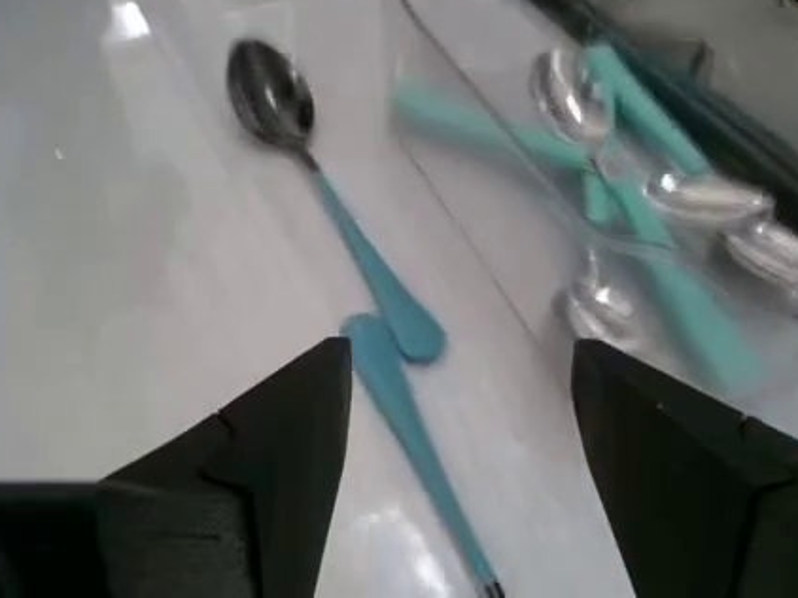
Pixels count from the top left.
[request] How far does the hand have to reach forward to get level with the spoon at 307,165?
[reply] About 221 millimeters, forward only.
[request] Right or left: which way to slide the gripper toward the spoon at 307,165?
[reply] Confirmed: left.
